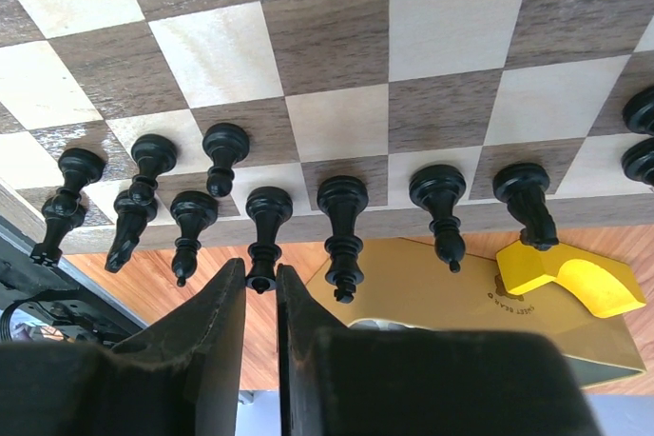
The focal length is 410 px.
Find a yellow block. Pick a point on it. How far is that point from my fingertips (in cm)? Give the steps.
Where the fingertips would meet: pixel (260, 269), depth ≈ 14.9 cm
Yellow block: pixel (598, 278), depth ≈ 22.6 cm
Forward = object depth - fingertip depth = 22.6 - 14.9 = 7.7 cm
Right of the fingertips ≈ 18.6 cm
Down from the fingertips ≈ 1.5 cm
Straight-line distance = √(forward² + right² + down²) = √(7.7² + 18.6² + 1.5²) = 20.2 cm
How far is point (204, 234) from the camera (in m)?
0.192
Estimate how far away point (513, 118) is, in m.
0.124
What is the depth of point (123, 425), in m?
0.041
